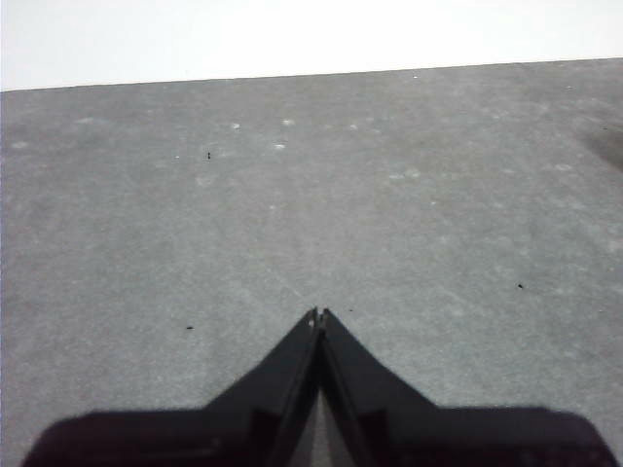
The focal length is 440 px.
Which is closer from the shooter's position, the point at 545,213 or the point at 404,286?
the point at 404,286

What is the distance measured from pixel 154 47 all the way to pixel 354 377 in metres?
0.677

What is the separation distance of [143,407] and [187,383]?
0.077 feet

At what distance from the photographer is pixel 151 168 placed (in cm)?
44.6

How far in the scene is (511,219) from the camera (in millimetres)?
368

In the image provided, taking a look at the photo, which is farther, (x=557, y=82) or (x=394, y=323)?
(x=557, y=82)

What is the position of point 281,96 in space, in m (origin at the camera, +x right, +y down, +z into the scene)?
(-0.053, -0.195, 0.628)

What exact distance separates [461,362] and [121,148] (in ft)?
1.360

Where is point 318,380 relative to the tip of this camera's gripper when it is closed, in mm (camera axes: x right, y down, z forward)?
(0, 13, -14)

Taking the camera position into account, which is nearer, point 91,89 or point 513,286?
point 513,286

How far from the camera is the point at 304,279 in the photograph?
0.307 meters

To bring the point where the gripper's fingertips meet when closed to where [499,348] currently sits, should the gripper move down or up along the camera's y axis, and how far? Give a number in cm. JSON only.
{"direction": "down", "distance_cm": 4.0}

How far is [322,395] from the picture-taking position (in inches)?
4.56

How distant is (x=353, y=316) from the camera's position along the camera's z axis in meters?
0.278

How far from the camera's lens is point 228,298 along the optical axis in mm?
293

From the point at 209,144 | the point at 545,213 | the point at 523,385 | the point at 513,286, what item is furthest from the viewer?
the point at 209,144

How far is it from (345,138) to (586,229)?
0.857 ft

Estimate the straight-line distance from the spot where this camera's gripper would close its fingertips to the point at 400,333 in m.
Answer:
0.146

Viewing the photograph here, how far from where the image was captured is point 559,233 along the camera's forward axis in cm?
35.2

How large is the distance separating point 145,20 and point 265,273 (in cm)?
49.4

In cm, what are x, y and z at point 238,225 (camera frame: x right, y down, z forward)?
(-6.6, -0.7, 36.2)

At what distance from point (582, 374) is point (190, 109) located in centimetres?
52.2

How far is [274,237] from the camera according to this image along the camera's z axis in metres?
0.348

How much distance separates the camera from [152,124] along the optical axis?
0.545 m

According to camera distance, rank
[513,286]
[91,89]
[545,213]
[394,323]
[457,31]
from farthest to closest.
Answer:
[457,31], [91,89], [545,213], [513,286], [394,323]

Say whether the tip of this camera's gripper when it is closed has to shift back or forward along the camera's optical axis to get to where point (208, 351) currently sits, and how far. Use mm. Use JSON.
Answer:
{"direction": "forward", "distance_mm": 124}

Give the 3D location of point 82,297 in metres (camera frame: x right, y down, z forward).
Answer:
(-0.157, 0.042, 0.294)
